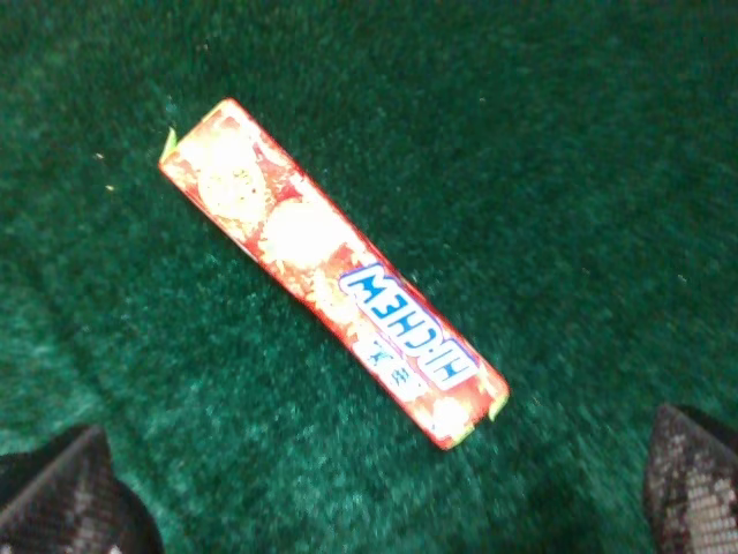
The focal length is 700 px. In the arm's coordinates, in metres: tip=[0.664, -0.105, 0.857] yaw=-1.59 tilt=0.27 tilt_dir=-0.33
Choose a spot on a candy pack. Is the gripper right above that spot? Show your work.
Candy pack: at (336, 271)
Going straight down, the gripper lands at: (342, 333)
Gap right in the image ≈ -0.001 m
Gap up in the image ≈ 0.019 m
Image right, in the arm's axes = (cos(yaw), sin(yaw)) = (cos(-1.59), sin(-1.59)) = (-0.019, -1.000)
Image up, in the arm's axes = (-sin(yaw), cos(yaw)) = (1.000, -0.019)
Move = gap right × image right + gap up × image up = -0.001 × (-0.019, -1.000) + 0.019 × (1.000, -0.019) = (0.019, 0.001) m
New position = tip + move = (0.664, -0.105) + (0.019, 0.001) = (0.683, -0.104) m
Length of the move = √(0.019² + 0.001²) = 0.019 m
Lined up (within 0.02 m)? 0.019 < 0.02, so yes
